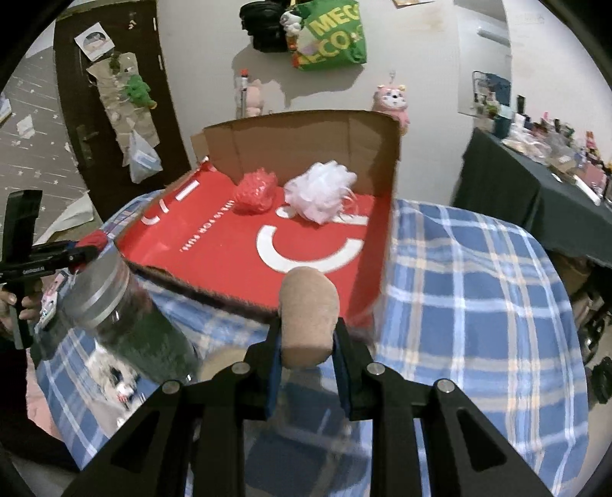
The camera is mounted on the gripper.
1. Planning a pinch grasp on the tan sponge: how wide is it in inches?
It measures about 1.1 inches.
2. which is nearer, the blue plaid tablecloth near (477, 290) or the tan sponge
Closer: the tan sponge
3. how far between the blue plaid tablecloth and the tan sponge near (309, 312)
Give it in inches.
Roughly 8.3 inches.
